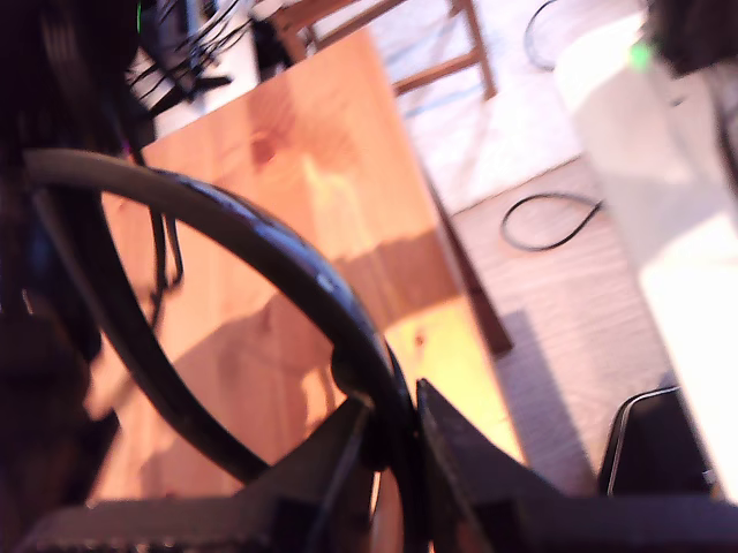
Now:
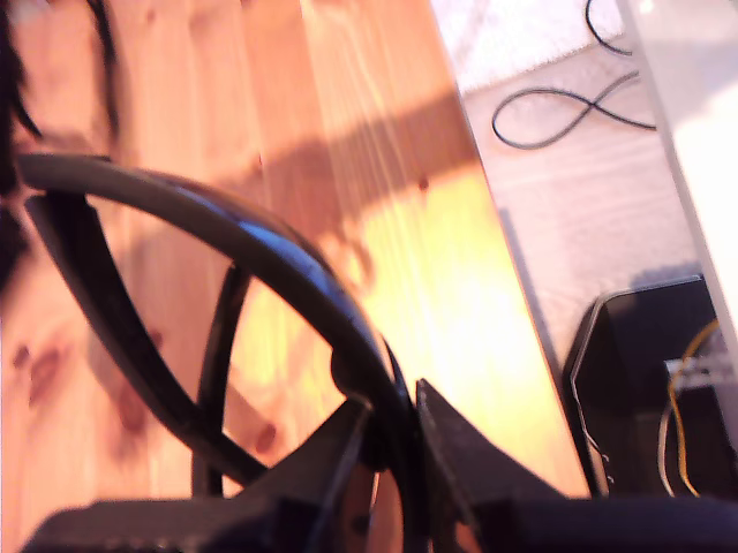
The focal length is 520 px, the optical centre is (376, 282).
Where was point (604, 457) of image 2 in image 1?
out of view
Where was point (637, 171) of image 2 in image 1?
hidden
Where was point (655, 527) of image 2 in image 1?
on the gripper
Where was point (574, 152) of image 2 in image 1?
[585, 252]
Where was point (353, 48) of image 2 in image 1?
[352, 210]
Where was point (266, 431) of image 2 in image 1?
out of view
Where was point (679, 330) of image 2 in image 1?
hidden
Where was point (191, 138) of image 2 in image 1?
[208, 295]
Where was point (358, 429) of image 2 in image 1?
on the gripper
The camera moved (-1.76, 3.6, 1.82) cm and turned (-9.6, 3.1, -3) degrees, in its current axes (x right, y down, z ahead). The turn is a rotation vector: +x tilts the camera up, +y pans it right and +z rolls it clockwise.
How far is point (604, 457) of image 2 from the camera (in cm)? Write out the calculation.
Match in image 1: out of view, so can't triangulate
Depth ≈ 70.3 cm
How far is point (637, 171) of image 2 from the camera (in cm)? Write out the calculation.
Match in image 1: hidden, so can't triangulate
Depth ≈ 89.6 cm
